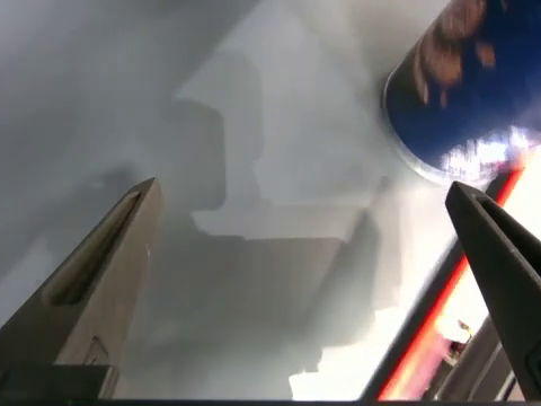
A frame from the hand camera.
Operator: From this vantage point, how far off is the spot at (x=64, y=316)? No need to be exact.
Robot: About 8 centimeters.
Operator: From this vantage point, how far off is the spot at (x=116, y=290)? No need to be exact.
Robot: About 10 centimeters.
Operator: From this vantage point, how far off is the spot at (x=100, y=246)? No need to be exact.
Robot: About 10 centimeters.
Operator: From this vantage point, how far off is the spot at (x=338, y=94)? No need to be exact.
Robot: About 17 centimeters.
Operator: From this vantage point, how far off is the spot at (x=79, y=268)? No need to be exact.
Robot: About 9 centimeters.
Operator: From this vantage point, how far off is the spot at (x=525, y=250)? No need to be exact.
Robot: About 10 centimeters.
